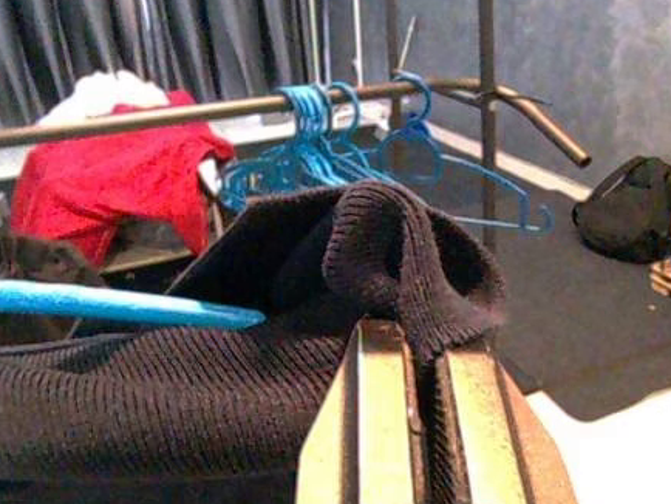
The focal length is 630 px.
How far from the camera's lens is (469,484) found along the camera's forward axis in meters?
0.069

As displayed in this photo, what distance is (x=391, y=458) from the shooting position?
7.0cm

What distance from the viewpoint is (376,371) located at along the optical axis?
8.1 cm

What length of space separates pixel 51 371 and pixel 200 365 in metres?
0.028

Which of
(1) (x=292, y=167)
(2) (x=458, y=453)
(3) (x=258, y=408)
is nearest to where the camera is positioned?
(2) (x=458, y=453)

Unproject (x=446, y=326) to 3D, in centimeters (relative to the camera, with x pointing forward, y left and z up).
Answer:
(8.9, -1.6, -1.0)

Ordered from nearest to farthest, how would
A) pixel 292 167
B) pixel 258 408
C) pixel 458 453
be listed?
pixel 458 453 → pixel 258 408 → pixel 292 167

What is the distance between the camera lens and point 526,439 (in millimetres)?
75

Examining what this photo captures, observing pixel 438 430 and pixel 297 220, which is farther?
pixel 297 220

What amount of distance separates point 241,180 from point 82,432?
24.44 inches

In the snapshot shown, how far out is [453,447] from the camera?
74 millimetres

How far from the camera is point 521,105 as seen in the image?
700mm

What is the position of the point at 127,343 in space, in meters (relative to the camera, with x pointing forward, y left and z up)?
(0.112, 0.036, -0.016)

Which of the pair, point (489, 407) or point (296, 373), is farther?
point (296, 373)

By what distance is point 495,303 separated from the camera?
10.7 centimetres

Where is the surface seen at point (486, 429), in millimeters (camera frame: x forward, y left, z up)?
(75, -18, -21)

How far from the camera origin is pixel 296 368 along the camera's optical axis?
10.7 cm

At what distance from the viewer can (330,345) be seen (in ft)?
0.359

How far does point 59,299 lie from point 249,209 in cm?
3.6

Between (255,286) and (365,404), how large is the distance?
0.159ft

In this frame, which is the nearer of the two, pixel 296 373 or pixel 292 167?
pixel 296 373

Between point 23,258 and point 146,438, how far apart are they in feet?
2.280

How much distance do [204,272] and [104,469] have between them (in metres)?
0.038
